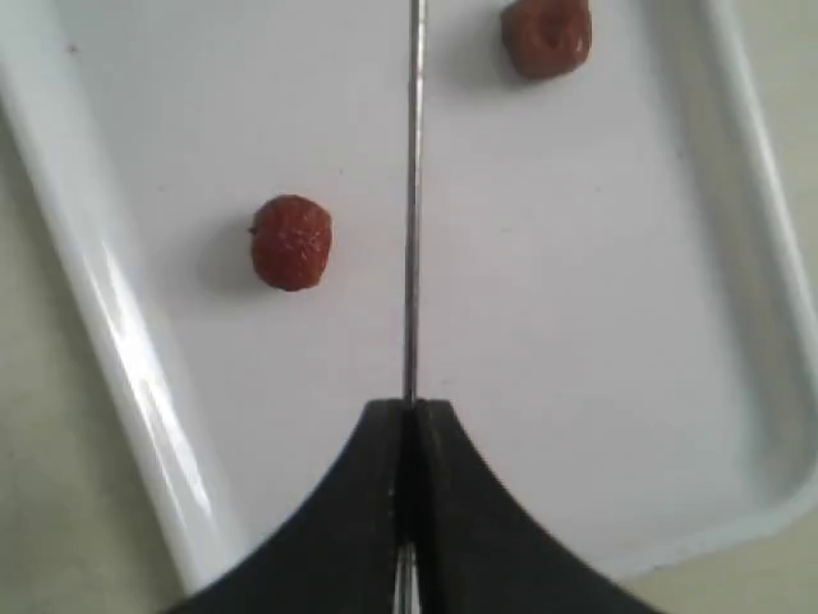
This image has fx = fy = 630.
<question>Which way sideways should the white tray near <617, 319> move so that it sits halfway across the photo horizontally?</question>
<answer>left</answer>
<question>Is the dark reddish date near <290, 230> narrow enough to fit between the fingers when they open to 1 centimeter? Return a boolean.</question>
<answer>false</answer>
<question>right or left: where does the white tray near <617, 319> have to go to get to the dark reddish date near <290, 230>?</question>
<answer>left</answer>
